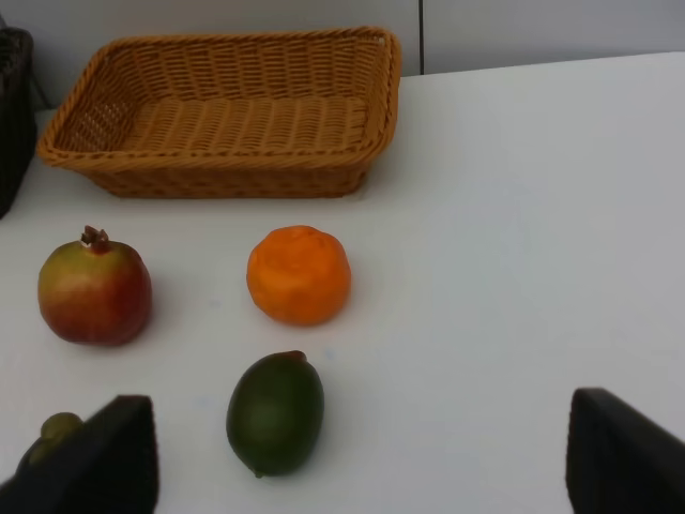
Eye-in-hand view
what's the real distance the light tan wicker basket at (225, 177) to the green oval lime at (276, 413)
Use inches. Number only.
9.3

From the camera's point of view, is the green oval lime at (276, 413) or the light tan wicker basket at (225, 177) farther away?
light tan wicker basket

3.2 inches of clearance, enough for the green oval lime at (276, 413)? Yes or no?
yes

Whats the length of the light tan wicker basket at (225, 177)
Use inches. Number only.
11.9

